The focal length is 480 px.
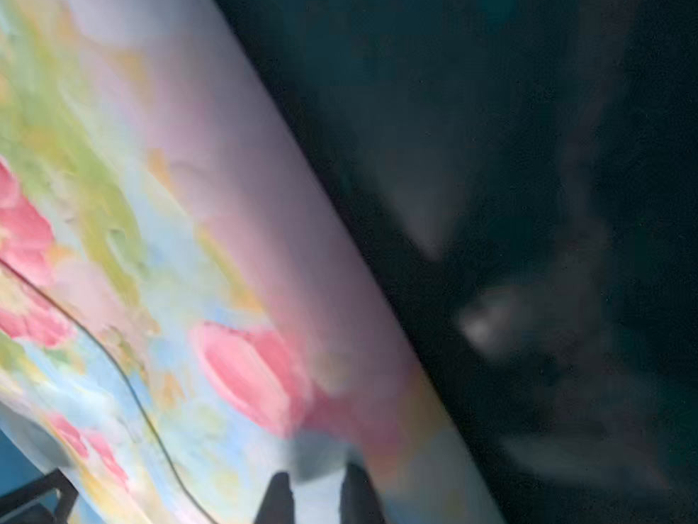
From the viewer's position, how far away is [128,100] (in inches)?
2.68

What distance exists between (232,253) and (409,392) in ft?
0.121

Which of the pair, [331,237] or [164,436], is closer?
[331,237]

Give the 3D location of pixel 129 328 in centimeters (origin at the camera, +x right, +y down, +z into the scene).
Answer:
(-5.4, 1.5, 11.3)

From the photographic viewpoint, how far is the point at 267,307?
0.082 m

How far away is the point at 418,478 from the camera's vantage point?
0.085m

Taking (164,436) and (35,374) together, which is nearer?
(164,436)

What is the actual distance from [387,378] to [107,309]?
0.074m

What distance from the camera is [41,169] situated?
91 millimetres

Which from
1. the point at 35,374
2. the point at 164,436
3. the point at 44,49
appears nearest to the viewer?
the point at 44,49

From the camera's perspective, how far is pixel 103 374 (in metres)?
0.136

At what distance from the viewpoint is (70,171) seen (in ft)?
0.285

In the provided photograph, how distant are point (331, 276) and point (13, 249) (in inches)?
3.80

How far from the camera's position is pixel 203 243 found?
0.265 feet

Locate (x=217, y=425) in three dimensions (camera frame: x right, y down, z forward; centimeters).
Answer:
(-3.3, 3.7, 11.6)

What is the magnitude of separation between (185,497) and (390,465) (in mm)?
106

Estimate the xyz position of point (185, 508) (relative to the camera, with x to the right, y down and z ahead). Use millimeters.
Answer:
(-59, 81, 168)

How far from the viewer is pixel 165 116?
67 millimetres

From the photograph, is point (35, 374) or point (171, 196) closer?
point (171, 196)

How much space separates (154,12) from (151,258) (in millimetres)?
46

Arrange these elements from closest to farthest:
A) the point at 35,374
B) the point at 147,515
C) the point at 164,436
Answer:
the point at 164,436
the point at 35,374
the point at 147,515

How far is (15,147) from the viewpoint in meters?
0.091

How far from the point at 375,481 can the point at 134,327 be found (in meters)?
0.065
